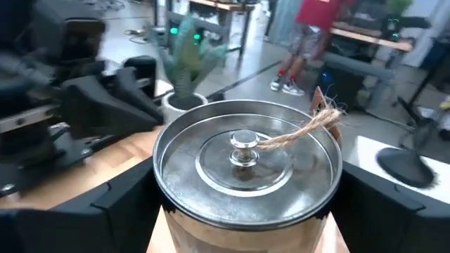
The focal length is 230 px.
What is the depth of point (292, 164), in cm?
9.5
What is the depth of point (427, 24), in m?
2.383
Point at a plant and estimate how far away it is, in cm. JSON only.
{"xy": [195, 59], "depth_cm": 40.5}
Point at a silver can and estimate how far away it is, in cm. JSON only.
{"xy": [249, 195], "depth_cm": 8.4}
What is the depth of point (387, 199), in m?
0.066
